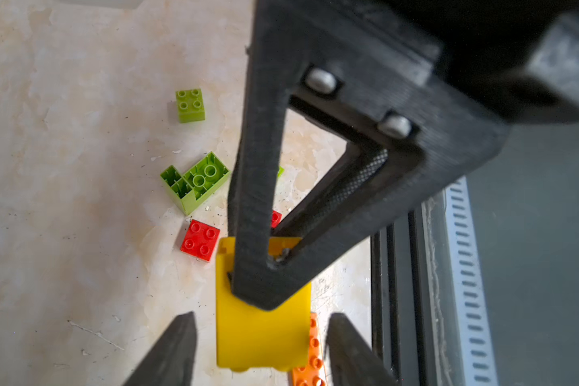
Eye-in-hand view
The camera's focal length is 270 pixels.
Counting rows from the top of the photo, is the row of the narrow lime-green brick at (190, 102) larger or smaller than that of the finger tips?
Smaller.
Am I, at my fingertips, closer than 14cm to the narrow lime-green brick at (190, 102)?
No.
